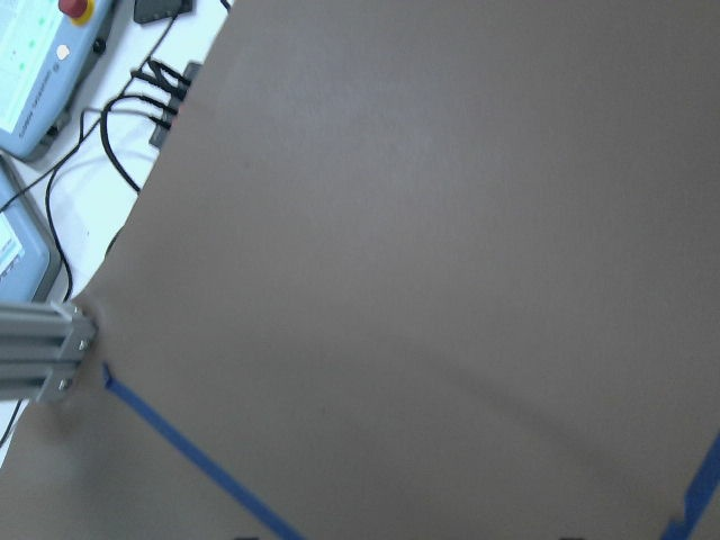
camera depth of the spot at [50, 107]: 555 mm.
camera depth of the spot at [61, 374]: 380 mm.
camera depth of the spot at [190, 296]: 369 mm.
camera depth of the spot at [612, 51]: 292 mm.
